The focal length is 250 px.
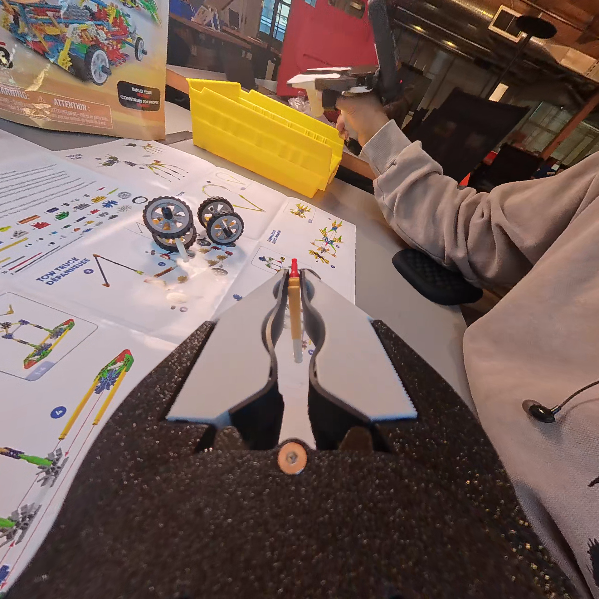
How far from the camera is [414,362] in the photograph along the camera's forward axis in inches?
3.12

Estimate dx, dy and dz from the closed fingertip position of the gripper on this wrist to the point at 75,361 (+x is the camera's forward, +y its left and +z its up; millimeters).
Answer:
(18, 152, -57)

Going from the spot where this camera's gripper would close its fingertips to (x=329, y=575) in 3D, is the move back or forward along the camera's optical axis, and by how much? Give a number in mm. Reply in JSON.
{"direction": "back", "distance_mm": 114}

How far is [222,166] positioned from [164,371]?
0.504 metres

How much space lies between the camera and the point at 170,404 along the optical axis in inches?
2.62

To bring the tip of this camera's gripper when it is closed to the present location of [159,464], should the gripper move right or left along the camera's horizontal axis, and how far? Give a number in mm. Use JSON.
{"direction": "left", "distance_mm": 30}

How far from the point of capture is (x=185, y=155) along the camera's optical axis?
1.496ft

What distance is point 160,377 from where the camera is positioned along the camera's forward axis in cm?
7.4

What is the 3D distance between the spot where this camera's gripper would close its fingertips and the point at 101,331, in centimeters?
16.0

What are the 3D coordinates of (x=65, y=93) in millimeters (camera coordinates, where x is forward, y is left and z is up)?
(350, 327, 287)

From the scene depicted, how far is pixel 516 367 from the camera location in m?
0.247

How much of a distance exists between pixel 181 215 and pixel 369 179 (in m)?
0.555

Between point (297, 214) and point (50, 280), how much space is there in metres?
0.340

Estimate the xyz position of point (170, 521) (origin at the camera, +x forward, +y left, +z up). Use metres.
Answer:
(0.043, 0.022, -0.038)

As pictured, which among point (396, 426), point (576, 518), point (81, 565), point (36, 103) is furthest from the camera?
point (36, 103)

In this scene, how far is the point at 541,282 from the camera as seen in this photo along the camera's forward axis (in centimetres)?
26.0

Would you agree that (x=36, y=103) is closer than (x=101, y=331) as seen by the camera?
No

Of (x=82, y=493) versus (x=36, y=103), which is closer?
(x=82, y=493)

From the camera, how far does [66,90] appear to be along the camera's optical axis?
1.150ft

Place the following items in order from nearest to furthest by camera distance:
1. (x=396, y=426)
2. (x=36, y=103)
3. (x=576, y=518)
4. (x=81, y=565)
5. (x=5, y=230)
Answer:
(x=81, y=565), (x=396, y=426), (x=576, y=518), (x=5, y=230), (x=36, y=103)

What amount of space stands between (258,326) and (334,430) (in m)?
0.043

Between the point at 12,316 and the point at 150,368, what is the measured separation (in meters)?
0.100

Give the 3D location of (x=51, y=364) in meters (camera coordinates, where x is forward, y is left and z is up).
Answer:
(0.165, 0.163, -0.043)

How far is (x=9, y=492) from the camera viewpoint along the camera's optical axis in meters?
0.122

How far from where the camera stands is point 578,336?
0.706 ft

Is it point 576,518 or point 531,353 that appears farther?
point 531,353

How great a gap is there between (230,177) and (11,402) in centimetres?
42.1
